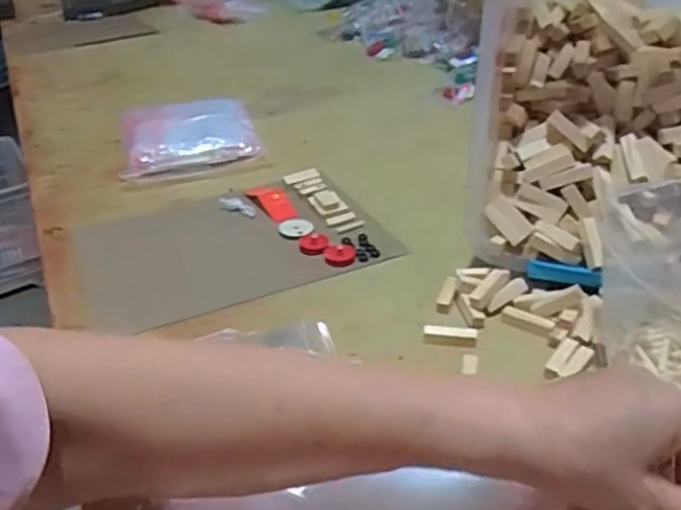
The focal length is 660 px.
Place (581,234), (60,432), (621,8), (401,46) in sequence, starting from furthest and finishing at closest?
(401,46) > (621,8) > (581,234) > (60,432)

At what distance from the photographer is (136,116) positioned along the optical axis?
91.1cm

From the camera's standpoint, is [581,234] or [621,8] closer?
[581,234]

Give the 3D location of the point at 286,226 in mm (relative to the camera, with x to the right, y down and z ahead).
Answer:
(-56, -30, 685)

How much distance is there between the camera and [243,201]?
28.67 inches

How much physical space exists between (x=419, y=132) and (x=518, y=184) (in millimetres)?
358

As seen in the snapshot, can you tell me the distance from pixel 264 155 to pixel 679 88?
478mm

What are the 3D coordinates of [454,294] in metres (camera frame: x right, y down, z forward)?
(0.096, 0.033, 0.556)

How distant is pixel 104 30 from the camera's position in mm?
1560

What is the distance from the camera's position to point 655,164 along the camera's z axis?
1.694 feet

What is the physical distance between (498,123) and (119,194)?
459mm

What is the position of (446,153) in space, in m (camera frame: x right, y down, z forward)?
(0.133, -0.128, 0.831)

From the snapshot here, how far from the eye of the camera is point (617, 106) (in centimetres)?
55.0

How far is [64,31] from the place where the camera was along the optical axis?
1.54 metres

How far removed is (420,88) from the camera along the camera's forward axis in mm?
1044

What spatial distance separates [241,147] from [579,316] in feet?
1.57

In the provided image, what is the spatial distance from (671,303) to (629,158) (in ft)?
0.39

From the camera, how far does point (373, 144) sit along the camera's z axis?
87.2cm

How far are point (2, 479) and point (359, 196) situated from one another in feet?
1.80

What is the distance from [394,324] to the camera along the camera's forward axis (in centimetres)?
53.6

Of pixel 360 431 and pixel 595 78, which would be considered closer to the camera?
pixel 360 431

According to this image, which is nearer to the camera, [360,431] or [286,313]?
[360,431]

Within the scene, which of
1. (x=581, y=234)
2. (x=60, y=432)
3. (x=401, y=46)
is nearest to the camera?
(x=60, y=432)
